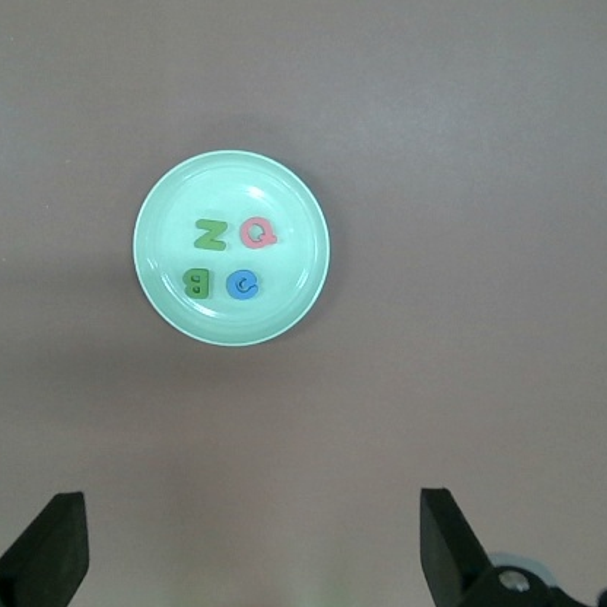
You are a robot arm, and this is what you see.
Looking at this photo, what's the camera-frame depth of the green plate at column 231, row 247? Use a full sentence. The green plate at column 231, row 247 sits 0.59 metres from the camera.
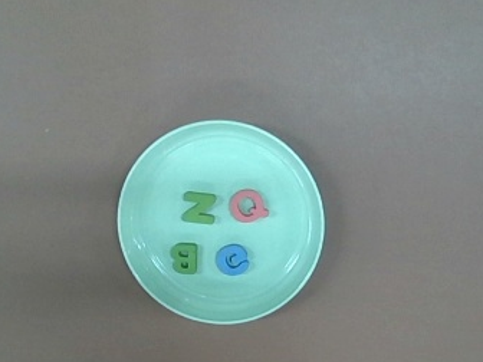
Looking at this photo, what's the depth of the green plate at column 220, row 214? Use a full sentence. The green plate at column 220, row 214 sits 0.55 metres from the camera.
